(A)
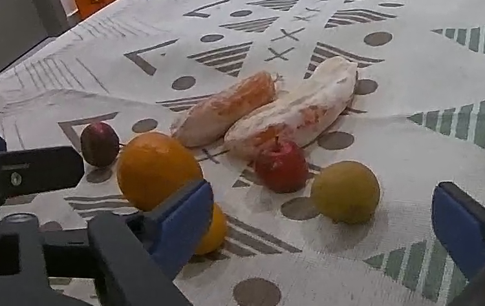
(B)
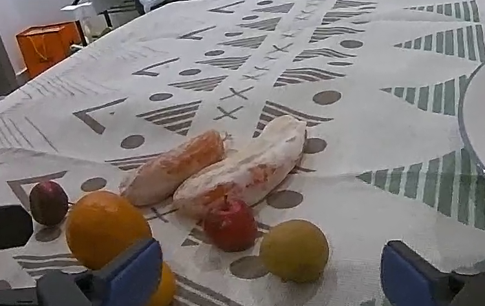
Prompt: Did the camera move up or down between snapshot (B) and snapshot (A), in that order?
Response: Down.

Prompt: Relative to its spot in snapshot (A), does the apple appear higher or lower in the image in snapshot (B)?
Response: Lower.

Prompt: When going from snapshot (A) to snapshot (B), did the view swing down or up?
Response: Up.

